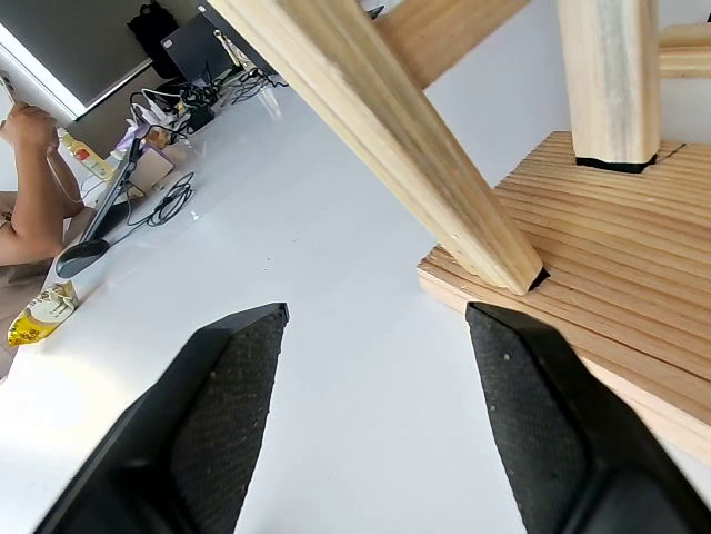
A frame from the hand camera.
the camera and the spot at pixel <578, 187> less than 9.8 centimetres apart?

No

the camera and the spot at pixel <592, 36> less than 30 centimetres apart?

Yes

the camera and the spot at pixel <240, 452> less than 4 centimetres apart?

No

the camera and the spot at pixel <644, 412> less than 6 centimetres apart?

No

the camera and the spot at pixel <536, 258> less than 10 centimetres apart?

No

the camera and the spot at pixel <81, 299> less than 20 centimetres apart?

No

